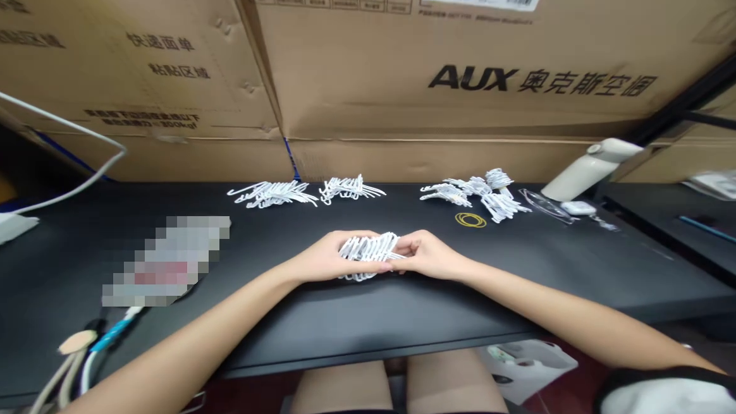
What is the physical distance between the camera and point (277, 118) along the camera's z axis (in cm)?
35.1

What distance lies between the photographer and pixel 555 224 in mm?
388

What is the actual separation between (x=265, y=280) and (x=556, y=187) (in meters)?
0.630

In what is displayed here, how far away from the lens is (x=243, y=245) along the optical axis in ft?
1.088

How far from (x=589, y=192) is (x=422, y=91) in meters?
0.539

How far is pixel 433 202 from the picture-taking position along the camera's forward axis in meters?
0.425

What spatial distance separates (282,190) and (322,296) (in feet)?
0.841

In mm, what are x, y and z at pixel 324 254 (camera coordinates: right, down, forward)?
(-50, 74, 235)

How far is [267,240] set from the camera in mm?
339

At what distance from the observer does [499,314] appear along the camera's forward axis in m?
0.227

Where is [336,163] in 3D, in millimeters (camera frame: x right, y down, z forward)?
(-66, -121, 430)

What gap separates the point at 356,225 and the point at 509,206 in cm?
29.9

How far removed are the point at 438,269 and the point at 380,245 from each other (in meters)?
0.077

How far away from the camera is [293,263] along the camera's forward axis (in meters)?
0.227

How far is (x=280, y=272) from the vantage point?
0.218m

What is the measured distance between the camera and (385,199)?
1.380ft

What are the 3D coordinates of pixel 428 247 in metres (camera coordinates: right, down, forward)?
(0.076, 0.068, 0.241)
